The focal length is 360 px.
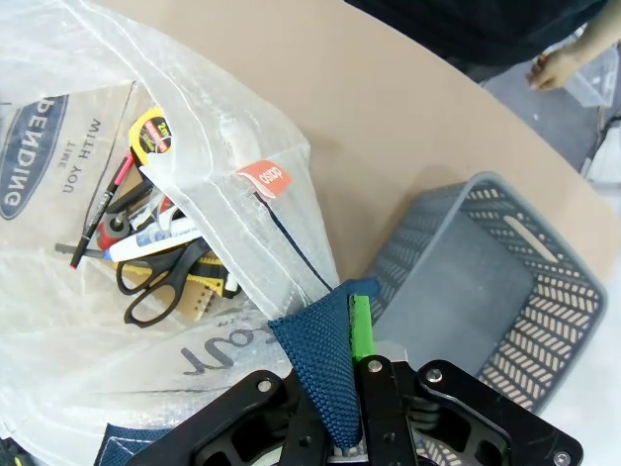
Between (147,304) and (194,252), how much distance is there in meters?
0.082

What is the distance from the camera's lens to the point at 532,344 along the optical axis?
34.8 centimetres

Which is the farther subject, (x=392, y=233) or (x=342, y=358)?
(x=392, y=233)

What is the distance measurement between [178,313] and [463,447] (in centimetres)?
31.7

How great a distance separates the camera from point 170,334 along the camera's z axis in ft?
1.129

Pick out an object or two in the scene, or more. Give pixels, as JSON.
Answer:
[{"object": "shopping bag", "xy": [55, 54]}]

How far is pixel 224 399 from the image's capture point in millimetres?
90

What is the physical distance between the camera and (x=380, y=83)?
37.2 centimetres

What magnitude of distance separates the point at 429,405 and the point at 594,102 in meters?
1.770

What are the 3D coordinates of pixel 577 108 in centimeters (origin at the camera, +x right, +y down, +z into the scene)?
(125.0, -59.1, 127.7)

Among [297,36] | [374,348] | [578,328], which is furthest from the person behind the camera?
[297,36]

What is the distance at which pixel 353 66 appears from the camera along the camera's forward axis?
1.208 feet

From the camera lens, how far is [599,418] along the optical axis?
422mm

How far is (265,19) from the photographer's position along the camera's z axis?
35.5cm

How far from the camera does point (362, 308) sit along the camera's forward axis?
0.430ft

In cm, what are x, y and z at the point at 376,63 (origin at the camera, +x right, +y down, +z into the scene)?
(7.4, -19.1, 37.0)

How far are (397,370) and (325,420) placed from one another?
3.0 centimetres

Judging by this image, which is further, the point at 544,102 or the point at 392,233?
the point at 544,102
